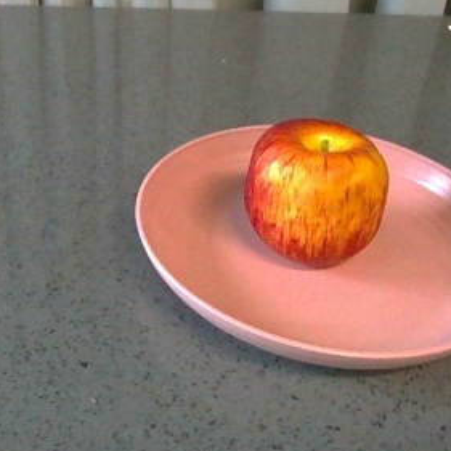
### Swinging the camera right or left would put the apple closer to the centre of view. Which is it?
right

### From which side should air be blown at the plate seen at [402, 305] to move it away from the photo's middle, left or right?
left

